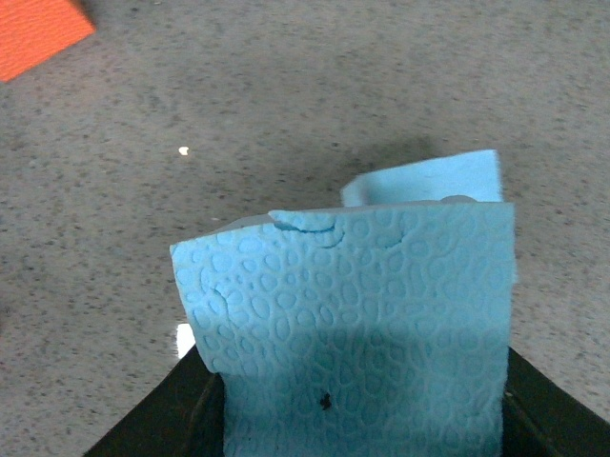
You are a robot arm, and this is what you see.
Relative to the camera, the held block at <353, 313> sits at a depth of 0.067 metres.
From the look of it, the surface at <241, 86> is 0.217 metres from the camera.
The straight-line distance between the surface at <533, 336> and the held block at <353, 313> is 0.206 metres.
